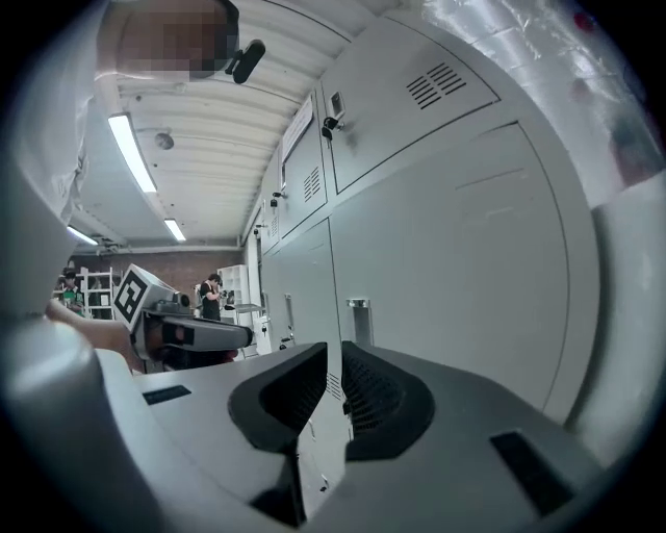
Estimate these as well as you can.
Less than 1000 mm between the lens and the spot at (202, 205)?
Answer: No.
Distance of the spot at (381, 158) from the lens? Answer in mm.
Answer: Somewhere near 186 mm.
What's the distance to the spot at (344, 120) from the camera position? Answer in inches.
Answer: It's 9.3 in away.
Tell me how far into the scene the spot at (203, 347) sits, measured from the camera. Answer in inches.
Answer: About 5.3 in.
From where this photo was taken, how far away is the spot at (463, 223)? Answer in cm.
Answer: Maybe 11.8 cm.
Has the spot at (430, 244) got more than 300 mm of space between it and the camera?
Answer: No.
